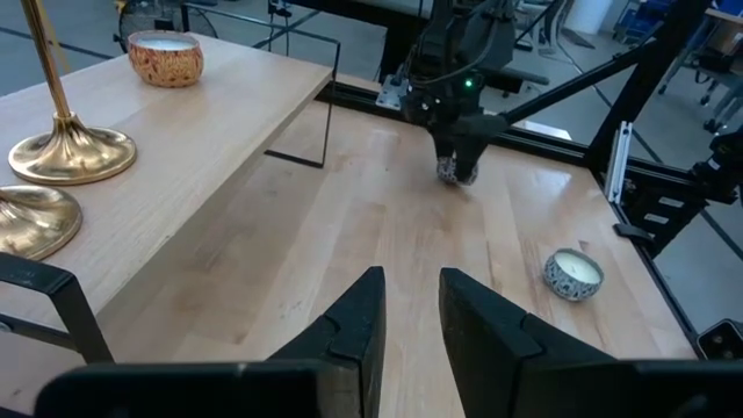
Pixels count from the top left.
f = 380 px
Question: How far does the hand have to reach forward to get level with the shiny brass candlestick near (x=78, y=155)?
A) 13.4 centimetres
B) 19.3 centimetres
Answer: A

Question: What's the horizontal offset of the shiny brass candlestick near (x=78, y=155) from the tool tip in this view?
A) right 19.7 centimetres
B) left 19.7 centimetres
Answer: B

